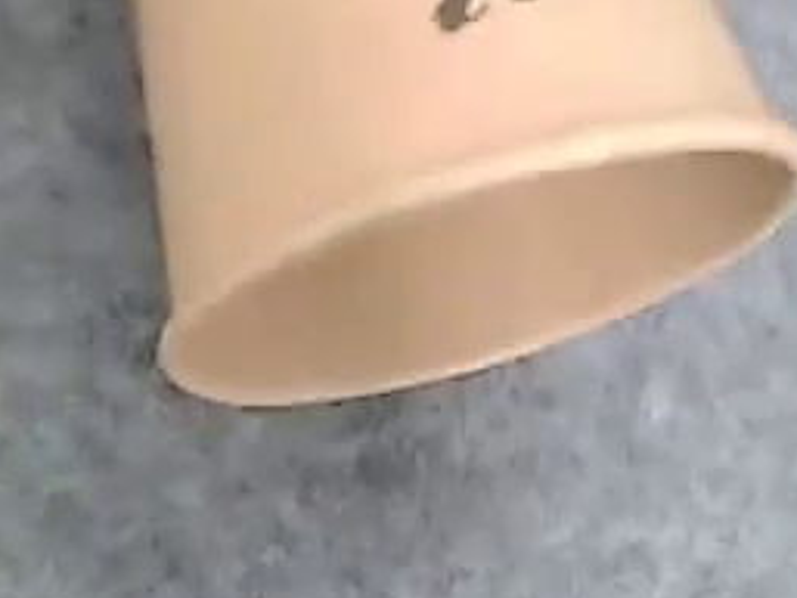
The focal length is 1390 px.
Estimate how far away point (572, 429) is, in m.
0.21
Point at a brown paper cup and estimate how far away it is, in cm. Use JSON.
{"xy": [460, 119], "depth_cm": 12.6}
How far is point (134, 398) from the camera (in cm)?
18.7
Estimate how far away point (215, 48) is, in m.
0.14
